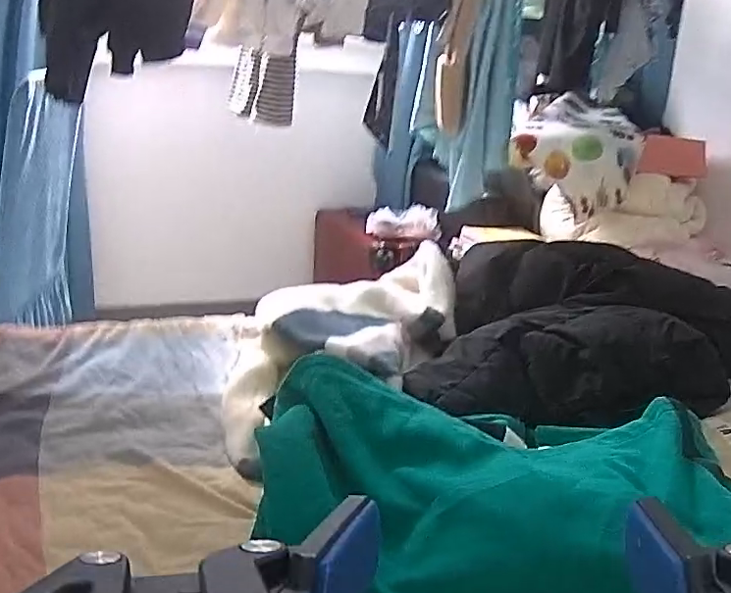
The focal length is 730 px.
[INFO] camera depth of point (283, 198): 106.5 in
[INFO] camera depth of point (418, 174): 103.3 in
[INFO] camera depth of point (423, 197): 100.5 in
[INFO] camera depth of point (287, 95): 79.5 in
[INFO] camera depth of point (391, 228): 91.6 in
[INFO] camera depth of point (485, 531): 23.0 in
